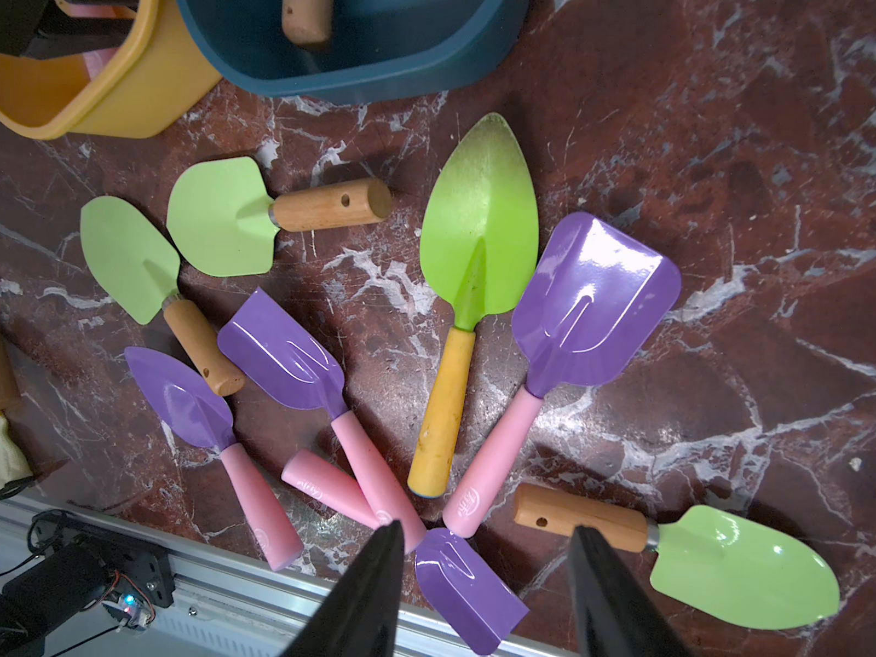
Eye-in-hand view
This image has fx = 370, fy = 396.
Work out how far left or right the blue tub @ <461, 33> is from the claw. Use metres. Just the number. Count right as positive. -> -0.010
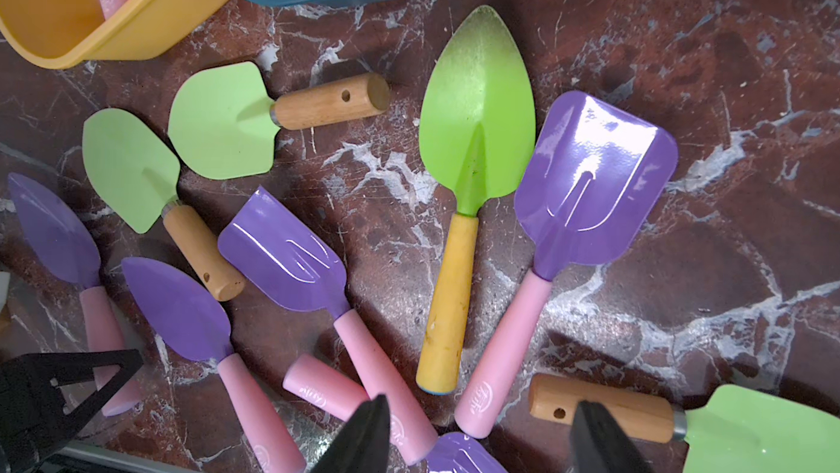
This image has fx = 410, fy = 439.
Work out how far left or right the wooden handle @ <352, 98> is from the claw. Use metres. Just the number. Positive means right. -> -0.074
